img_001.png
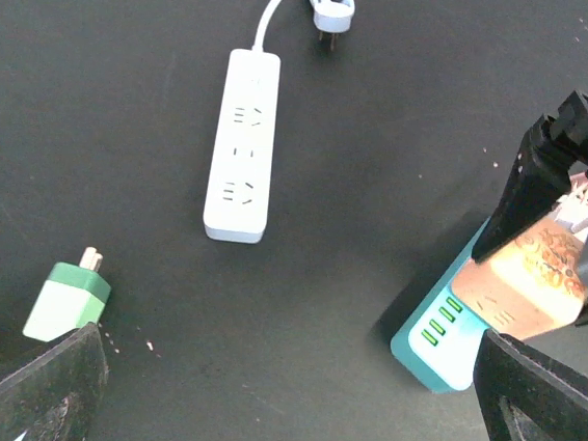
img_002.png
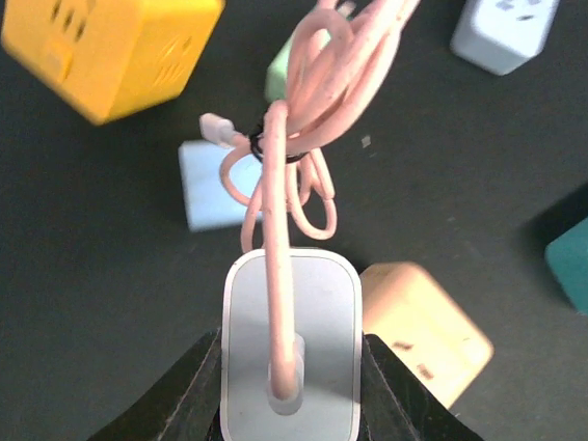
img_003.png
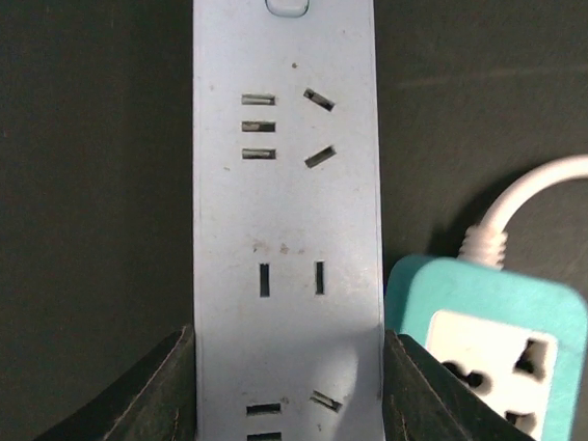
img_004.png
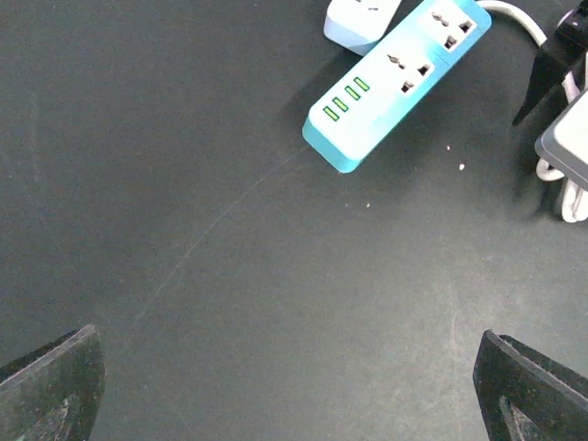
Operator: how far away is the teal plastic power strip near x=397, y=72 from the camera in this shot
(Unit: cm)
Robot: 28.5cm
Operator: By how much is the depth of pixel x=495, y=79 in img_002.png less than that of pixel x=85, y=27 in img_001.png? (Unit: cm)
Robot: 11.6cm
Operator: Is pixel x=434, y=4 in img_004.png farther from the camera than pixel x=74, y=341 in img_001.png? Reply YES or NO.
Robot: YES
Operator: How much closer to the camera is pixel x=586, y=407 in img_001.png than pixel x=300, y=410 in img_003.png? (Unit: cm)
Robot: 2.5cm
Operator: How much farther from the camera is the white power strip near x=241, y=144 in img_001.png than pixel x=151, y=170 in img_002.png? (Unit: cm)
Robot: 9.7cm
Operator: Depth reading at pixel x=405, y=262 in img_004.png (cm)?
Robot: 29.4cm
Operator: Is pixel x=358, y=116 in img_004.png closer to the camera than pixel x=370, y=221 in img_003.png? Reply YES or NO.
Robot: NO
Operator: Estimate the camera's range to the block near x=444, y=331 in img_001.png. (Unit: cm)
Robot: 27.3cm
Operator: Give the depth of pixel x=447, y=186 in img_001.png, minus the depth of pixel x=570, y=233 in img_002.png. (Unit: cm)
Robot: 11.9cm
